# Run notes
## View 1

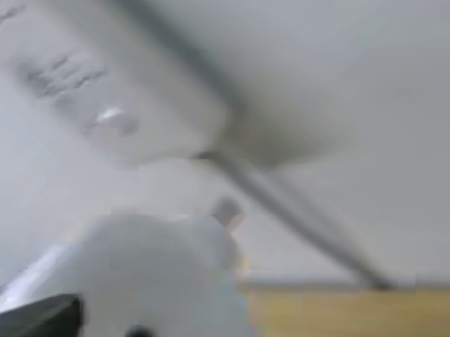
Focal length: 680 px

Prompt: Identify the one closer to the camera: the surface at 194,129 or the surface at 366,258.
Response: the surface at 194,129

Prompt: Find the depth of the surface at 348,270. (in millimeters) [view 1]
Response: 474 mm

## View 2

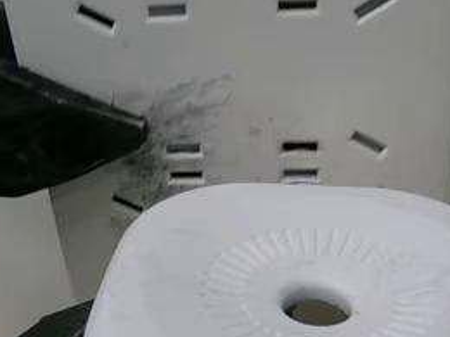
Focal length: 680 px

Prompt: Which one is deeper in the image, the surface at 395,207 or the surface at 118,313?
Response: the surface at 395,207

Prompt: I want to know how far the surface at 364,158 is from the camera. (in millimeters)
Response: 151 mm

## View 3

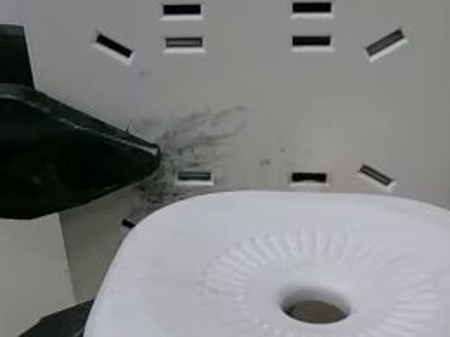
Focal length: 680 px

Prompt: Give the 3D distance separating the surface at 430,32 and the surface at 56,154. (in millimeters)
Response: 77 mm

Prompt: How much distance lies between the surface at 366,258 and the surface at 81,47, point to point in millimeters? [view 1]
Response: 247 mm

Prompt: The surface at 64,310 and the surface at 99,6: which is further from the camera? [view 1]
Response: the surface at 99,6

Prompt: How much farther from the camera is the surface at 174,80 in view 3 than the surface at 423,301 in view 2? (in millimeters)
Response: 63 mm

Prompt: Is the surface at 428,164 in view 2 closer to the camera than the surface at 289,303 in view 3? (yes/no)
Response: no

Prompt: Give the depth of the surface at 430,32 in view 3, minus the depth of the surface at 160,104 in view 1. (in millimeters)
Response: -185 mm

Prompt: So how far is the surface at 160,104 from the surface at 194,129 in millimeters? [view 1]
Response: 22 mm

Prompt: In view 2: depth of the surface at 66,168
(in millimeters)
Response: 146 mm

